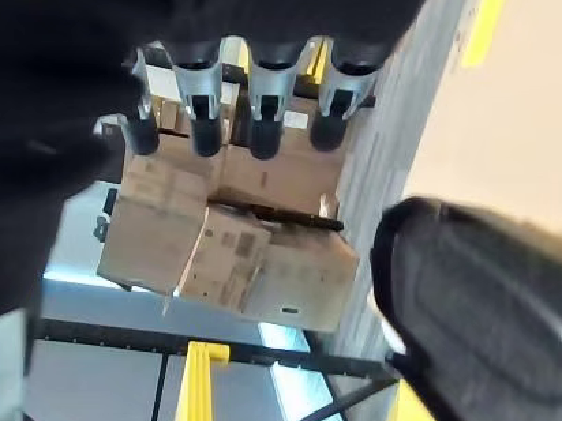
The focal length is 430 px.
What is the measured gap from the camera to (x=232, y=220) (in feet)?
4.58

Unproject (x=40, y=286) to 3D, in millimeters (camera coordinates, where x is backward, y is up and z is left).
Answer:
(-111, -21, 66)

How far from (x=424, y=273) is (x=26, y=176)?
45.7cm

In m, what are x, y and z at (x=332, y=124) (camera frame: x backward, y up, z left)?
(-0.196, 0.038, -0.022)

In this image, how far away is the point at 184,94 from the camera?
0.606 feet

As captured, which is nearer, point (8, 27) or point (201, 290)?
point (8, 27)

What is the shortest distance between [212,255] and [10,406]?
51.17 inches

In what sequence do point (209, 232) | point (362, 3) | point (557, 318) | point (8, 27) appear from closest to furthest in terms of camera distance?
point (8, 27), point (362, 3), point (557, 318), point (209, 232)

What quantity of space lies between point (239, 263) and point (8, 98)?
138.3 cm

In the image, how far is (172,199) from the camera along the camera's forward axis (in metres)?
1.41

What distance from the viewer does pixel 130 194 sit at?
1.34 metres

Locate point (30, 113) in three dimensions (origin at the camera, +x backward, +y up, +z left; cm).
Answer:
(-6.0, 1.5, 3.8)

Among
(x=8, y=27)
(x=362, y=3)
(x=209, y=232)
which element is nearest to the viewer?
(x=8, y=27)

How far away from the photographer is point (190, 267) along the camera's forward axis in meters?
1.41

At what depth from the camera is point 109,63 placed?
7.0 centimetres

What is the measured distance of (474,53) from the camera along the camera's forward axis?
480 millimetres

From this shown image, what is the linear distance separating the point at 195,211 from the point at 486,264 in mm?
1122

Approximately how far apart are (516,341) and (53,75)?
0.36 meters

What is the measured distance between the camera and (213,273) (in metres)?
1.42

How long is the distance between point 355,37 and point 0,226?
8.9 cm

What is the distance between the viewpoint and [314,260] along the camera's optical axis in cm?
145.9

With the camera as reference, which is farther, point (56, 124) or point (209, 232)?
point (209, 232)

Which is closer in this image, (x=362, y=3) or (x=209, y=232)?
(x=362, y=3)
